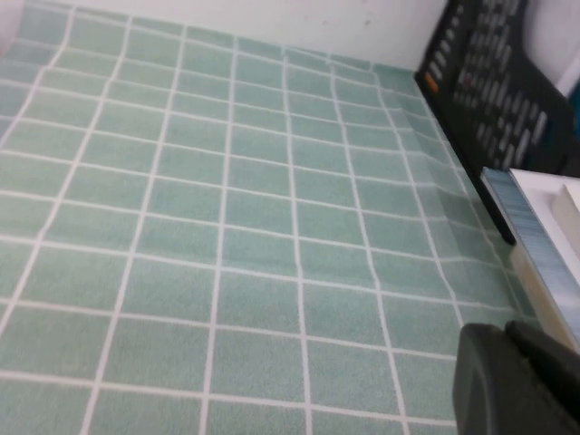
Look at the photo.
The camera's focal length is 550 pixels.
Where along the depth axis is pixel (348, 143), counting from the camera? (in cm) approximately 46.6 cm
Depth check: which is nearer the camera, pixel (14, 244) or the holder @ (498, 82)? pixel (14, 244)
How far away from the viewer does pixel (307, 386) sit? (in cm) approximately 27.9 cm
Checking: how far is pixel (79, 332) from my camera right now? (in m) approximately 0.272 m
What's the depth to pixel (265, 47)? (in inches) approximately 22.2 in
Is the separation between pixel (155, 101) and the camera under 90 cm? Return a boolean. true
